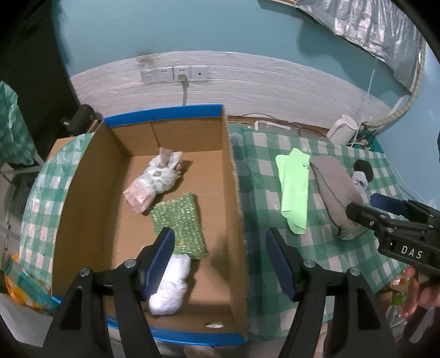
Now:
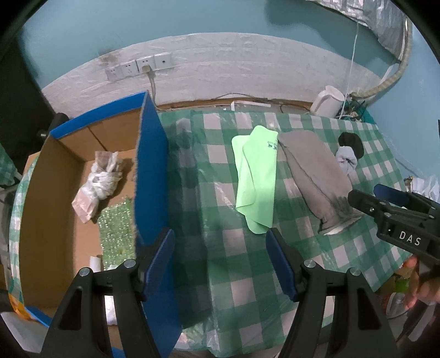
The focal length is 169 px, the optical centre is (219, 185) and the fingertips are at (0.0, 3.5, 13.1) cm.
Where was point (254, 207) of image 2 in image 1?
[293, 212]
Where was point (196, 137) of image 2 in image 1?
[249, 151]
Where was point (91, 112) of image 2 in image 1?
[159, 110]
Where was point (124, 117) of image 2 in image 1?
[192, 122]
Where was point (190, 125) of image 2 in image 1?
[242, 140]
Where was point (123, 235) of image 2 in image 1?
[183, 228]
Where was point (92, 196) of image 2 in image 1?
[150, 189]
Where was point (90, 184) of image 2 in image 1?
[150, 177]
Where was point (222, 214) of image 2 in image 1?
[271, 215]
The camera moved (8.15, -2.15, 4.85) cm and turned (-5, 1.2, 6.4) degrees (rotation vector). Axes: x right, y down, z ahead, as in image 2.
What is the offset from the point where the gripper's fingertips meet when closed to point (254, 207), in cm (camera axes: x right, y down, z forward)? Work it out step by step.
In image 1: (293, 212)
Lens distortion: too large to triangulate
Depth ~ 24.1 cm
Right of the camera ~ 5.2 cm
Down from the camera ~ 3.1 cm
From the fingertips = (right, down, depth) - fingertips = (5.2, 3.1, 24.1) - (0.0, 3.5, 13.1) = (5.2, -0.4, 11.0) cm
If I closed now, would that point be between the fingertips? no
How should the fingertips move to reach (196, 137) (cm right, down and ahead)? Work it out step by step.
In image 1: (249, 151)
Lens distortion: small
Corrected for the turn = (249, 151) rotated by (5, -1.2, -6.4) degrees = (241, 132)
Shift in x = 241 - 196 = 45 px
Pixels from centre = 241 - 219 = 22 px
Depth = (focal length * move right - pixels from centre * move ahead) / shift = (169 * 8.15 - 22 * 4.85) / 45 = (1377.35 - 106.7) / 45 = 1270.65 / 45 = 28.2 cm
Right of the camera ~ -3.9 cm
Down from the camera ~ -8.4 cm
From the fingertips = (right, down, depth) - fingertips = (-3.9, -8.4, 28.2) - (0.0, 3.5, 13.1) = (-3.9, -11.9, 15.1) cm
If I closed now, would that point be between the fingertips? no
